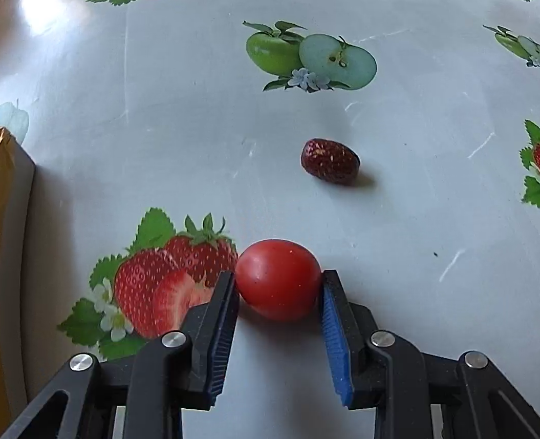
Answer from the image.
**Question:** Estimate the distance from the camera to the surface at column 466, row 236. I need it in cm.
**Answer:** 12.7

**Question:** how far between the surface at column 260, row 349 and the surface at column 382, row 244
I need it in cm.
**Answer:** 6.7

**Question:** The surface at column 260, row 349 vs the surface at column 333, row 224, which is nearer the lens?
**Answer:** surface at column 260, row 349

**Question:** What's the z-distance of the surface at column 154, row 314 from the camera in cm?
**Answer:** 11.9

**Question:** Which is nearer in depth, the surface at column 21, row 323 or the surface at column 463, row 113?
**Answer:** surface at column 21, row 323

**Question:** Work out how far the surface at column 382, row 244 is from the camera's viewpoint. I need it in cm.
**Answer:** 13.0

